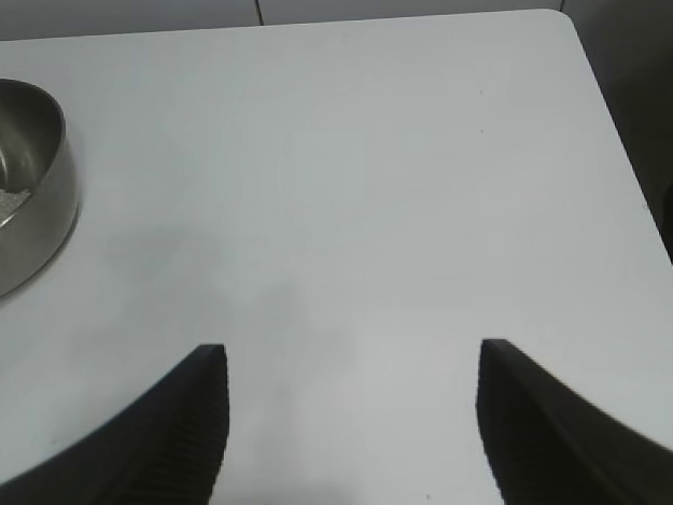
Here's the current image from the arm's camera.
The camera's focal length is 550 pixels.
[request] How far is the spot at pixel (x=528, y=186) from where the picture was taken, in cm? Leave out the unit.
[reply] 47.0
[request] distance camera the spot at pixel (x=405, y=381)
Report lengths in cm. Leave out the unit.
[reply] 36.5
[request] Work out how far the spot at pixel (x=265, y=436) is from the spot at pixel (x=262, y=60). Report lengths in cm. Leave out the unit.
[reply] 41.6
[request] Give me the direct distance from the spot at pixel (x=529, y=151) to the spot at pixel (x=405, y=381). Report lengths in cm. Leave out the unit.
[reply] 25.5
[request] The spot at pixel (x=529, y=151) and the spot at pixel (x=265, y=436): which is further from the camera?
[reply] spot at pixel (x=529, y=151)
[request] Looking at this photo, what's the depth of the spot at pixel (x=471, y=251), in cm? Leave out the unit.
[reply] 43.0
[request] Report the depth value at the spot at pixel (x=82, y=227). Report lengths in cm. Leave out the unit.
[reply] 45.7
